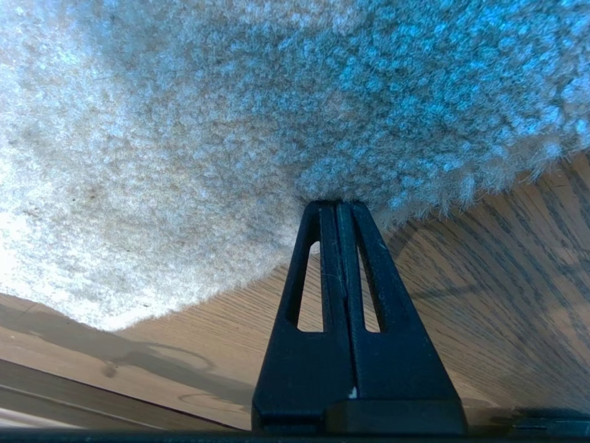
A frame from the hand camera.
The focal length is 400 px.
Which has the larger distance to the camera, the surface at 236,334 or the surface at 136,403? the surface at 136,403
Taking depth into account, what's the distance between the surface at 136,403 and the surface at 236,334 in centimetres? 50.2cm
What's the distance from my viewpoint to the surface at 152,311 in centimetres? 24.6cm
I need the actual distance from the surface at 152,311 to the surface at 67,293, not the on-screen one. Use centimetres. 5.5cm
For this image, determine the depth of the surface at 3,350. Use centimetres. 50.8cm
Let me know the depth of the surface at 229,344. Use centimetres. 27.8cm
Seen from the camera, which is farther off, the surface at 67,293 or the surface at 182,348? the surface at 182,348
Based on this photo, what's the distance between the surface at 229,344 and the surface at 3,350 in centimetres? 40.8cm
